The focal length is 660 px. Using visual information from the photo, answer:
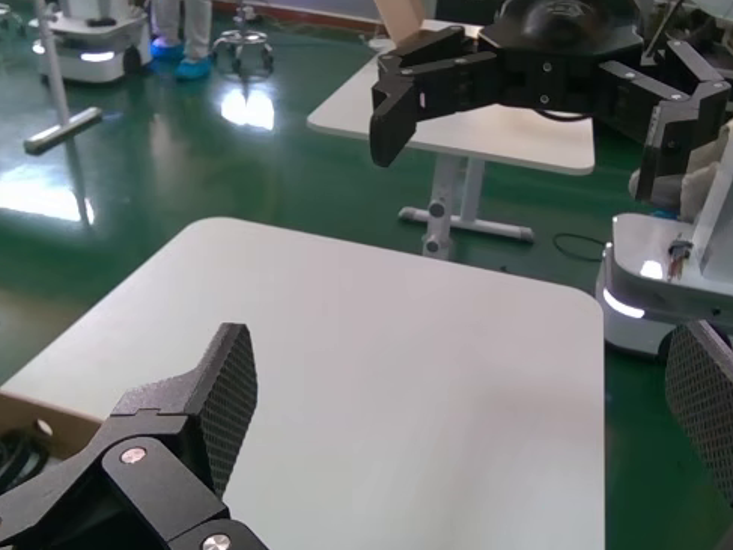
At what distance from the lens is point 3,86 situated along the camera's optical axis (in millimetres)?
3583

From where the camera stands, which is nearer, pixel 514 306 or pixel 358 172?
pixel 514 306

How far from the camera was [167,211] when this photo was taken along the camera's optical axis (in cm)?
256.2

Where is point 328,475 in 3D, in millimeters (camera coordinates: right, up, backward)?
(-33, -182, -590)

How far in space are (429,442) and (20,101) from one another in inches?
137.48

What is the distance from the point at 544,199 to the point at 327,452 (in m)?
2.432

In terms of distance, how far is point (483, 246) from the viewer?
248.0 centimetres

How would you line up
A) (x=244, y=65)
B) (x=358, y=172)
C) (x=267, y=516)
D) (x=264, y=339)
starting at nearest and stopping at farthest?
(x=267, y=516) < (x=264, y=339) < (x=358, y=172) < (x=244, y=65)

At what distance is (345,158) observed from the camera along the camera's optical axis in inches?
120.83

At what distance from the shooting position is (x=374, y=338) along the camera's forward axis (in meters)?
0.764

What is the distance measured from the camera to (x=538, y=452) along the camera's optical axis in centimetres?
62.0

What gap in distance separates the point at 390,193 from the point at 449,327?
204.0 cm

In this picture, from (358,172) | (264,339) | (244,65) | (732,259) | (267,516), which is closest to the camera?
(267,516)

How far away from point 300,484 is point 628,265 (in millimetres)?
1533

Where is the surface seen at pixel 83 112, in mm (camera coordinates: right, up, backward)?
(-1338, 771, -3241)

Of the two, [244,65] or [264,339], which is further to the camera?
[244,65]

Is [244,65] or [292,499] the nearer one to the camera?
[292,499]

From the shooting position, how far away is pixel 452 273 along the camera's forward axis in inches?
35.11

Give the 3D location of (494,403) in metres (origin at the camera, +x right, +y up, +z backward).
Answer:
(0.135, -0.135, -0.678)

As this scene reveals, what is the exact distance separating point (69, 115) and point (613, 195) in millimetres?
2606

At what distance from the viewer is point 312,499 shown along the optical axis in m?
0.569

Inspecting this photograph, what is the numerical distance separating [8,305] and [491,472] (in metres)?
1.862

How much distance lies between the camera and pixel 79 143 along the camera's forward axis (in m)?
3.051
